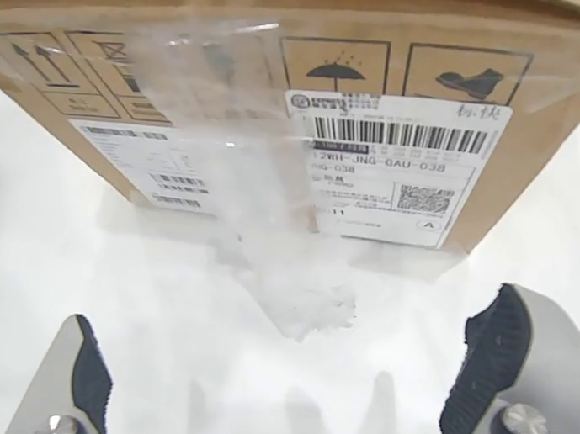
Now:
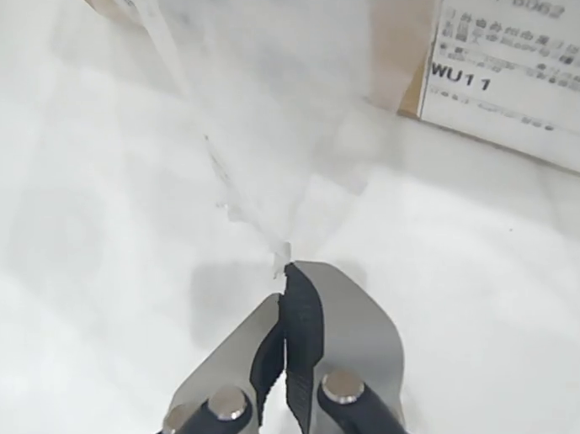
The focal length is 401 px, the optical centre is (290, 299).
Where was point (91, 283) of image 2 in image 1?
[136, 361]
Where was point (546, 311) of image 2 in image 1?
[411, 318]
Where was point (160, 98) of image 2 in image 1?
[172, 244]
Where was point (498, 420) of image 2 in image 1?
[402, 386]
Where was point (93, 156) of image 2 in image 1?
[131, 282]
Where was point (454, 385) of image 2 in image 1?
[372, 371]
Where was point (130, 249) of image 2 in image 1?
[161, 334]
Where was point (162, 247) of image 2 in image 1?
[182, 329]
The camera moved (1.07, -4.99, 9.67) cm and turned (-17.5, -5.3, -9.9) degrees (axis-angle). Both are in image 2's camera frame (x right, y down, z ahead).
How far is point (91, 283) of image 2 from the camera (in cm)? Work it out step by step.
Same point in image 1: (136, 361)
Lens distortion: small
With the camera's turn undone = (136, 361) rotated by (17.5, 5.3, 9.9) degrees = (178, 214)
Parallax in x = 178 - 91 = 87 px
Pixels from centre = 178 - 290 = -112 px
Depth = (focal length × move right - pixels from centre × move ahead) / parallax = (401 × 1.07 - (-112) × 9.67) / 87 = (429.07 - (-1083.04)) / 87 = 1512.11 / 87 = 17.4 cm
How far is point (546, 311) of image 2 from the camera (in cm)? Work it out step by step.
Same point in image 1: (411, 318)
Lens distortion: too large to triangulate
Depth by eye ≈ 13.1 cm
